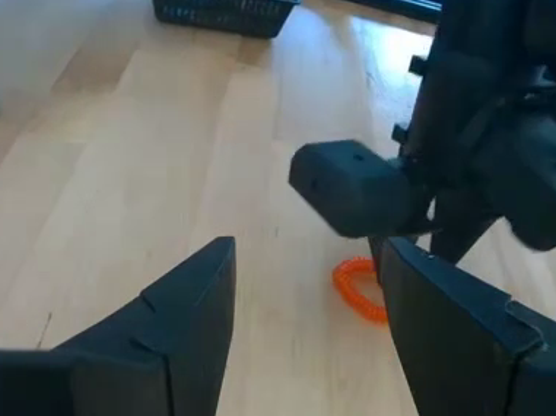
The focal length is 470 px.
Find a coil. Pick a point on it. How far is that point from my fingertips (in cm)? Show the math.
Where the fingertips would meet: at (307, 259), depth ≈ 11.0 cm
Coil: at (356, 291), depth ≈ 31.6 cm
Forward = object depth − fingertip depth = 31.6 − 11.0 = 20.6 cm
Right of the fingertips ≈ 5.2 cm
Down from the fingertips ≈ 5.7 cm
Distance = √(forward² + right² + down²) = √(20.6² + 5.2² + 5.7²) = 22.0 cm
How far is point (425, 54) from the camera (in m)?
0.575
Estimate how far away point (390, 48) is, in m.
0.564
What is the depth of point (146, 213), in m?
0.325
